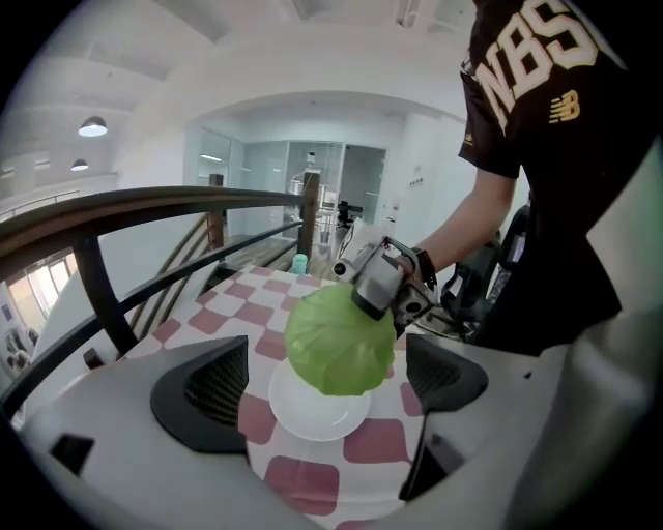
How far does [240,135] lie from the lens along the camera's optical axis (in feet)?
9.277

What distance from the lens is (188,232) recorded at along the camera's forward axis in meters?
1.499

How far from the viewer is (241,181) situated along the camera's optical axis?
3.565m

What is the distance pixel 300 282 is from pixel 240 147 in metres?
4.495

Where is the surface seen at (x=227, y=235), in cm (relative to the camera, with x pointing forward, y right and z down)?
(356.5, -268.2, -71.0)

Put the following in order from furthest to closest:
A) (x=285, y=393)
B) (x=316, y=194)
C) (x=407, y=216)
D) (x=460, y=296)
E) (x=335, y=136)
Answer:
(x=335, y=136), (x=407, y=216), (x=316, y=194), (x=460, y=296), (x=285, y=393)

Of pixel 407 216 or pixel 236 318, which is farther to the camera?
pixel 407 216

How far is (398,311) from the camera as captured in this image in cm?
17.3

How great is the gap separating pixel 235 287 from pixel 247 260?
8.630 feet

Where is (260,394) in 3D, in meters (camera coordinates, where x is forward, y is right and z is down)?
(0.180, -0.106, 0.197)

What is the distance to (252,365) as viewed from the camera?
0.221 meters

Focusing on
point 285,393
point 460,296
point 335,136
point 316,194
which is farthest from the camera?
point 335,136

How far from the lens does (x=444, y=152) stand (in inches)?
45.33

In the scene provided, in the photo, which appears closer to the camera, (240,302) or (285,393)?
(285,393)

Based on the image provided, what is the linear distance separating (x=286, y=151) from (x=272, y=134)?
0.535m

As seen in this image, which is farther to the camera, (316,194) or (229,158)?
(229,158)

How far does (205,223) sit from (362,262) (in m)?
2.377

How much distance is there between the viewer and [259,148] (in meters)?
3.212

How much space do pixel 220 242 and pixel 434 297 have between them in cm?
257.7

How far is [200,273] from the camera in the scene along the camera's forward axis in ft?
5.705

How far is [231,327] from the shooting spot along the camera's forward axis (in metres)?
0.287

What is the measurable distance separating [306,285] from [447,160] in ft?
5.536

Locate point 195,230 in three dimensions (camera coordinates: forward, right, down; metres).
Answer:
(1.598, -1.732, -0.416)
